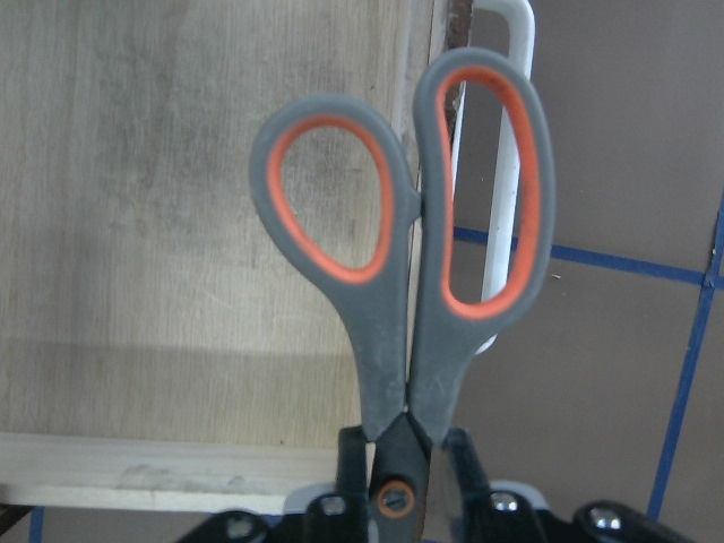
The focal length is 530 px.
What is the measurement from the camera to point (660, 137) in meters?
0.377

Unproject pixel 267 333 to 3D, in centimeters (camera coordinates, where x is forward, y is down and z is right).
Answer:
(27.4, 3.1, -5.0)

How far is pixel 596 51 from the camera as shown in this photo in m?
0.372

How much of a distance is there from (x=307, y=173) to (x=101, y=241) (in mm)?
108

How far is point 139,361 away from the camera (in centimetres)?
27.0

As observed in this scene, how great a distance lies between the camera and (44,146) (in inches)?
10.05

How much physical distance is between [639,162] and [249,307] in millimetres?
297

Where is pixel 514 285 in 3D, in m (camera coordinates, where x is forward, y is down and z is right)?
(0.150, 0.004, 0.043)

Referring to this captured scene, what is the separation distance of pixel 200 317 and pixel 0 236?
10.5 cm

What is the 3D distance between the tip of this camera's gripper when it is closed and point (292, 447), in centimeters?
13.5

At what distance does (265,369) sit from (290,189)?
94 millimetres

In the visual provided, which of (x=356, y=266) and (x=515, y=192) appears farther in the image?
(x=356, y=266)

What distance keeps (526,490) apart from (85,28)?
0.272 metres

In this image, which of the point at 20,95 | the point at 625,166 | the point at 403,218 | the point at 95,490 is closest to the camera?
the point at 403,218

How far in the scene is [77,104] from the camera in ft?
0.833

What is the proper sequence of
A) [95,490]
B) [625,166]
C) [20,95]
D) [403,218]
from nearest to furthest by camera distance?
[403,218], [95,490], [20,95], [625,166]

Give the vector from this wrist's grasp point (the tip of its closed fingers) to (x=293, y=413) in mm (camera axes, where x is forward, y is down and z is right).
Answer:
(119, 17, -49)

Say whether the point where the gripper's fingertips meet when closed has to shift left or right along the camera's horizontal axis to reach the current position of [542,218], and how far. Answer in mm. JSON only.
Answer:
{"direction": "right", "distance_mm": 39}

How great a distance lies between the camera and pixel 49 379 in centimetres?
26.8

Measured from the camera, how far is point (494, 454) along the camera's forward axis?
403 millimetres

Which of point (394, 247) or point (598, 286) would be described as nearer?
point (394, 247)

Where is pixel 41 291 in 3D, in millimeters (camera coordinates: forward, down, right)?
(263, 9, -162)

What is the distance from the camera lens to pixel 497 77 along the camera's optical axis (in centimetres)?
14.2

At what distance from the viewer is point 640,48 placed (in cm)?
37.1

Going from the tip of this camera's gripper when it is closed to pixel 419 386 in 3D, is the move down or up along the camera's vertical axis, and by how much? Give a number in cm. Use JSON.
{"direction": "up", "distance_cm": 2.5}

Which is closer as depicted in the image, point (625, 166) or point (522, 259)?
point (522, 259)

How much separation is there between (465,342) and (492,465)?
0.294m
